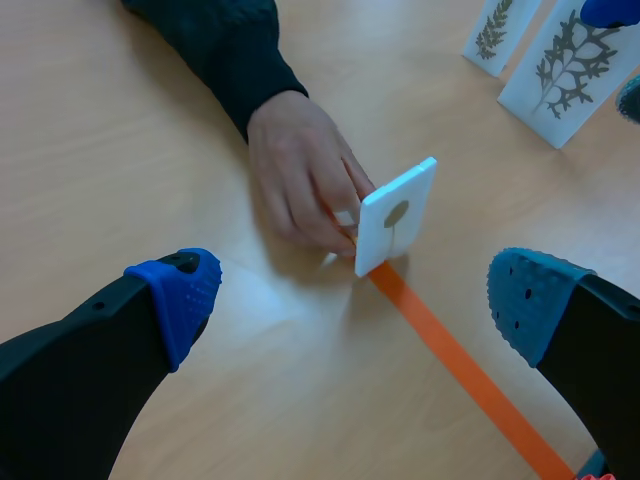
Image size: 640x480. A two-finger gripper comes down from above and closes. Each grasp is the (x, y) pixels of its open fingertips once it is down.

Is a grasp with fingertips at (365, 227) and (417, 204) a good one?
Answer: No

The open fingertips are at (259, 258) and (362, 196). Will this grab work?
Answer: No

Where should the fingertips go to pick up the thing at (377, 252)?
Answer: [[365, 182], [423, 241]]

